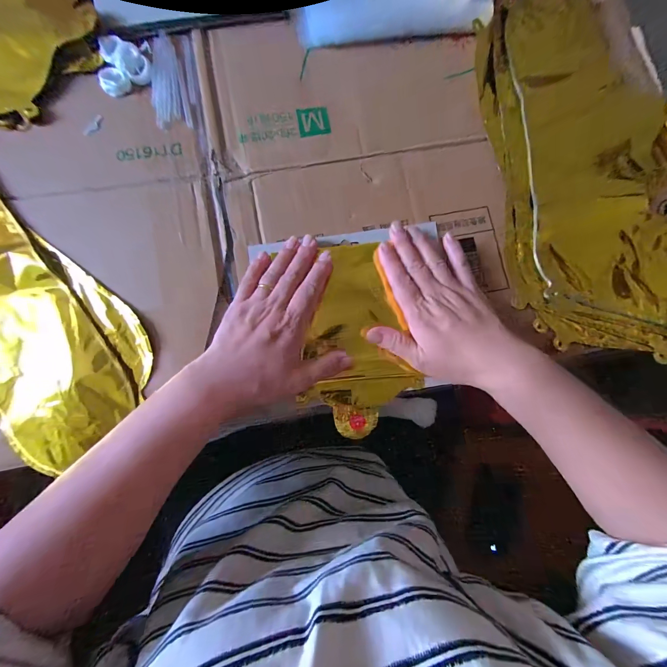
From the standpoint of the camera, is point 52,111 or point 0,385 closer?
point 0,385

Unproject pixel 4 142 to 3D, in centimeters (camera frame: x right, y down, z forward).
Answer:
(-33.1, -19.3, 30.5)

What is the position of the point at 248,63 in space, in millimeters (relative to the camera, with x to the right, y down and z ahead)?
(-92, -292, 329)

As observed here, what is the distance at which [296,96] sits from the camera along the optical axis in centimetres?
32.8

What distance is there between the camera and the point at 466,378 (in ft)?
0.847

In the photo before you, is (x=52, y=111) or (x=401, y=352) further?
(x=52, y=111)

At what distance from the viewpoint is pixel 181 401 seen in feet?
0.764

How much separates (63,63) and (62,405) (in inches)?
13.84

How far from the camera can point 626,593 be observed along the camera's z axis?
20.2 centimetres

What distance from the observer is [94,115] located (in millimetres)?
318

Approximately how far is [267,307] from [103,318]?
15.8 centimetres

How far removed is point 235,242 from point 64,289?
6.37 inches

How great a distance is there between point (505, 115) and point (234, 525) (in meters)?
0.486

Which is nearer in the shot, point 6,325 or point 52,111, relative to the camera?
point 6,325

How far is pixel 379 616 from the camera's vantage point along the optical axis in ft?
0.562

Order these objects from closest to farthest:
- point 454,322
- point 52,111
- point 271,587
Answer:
point 271,587, point 454,322, point 52,111

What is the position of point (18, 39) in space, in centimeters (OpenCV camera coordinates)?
(-32.7, -30.5, 31.5)

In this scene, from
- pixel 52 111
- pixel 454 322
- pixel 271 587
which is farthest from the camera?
pixel 52 111

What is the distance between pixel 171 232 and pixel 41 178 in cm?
13.2

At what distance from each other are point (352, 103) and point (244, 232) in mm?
184

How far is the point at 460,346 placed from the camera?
256 mm

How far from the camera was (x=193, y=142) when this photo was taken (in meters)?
0.315

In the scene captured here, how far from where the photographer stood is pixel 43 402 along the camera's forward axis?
267 millimetres
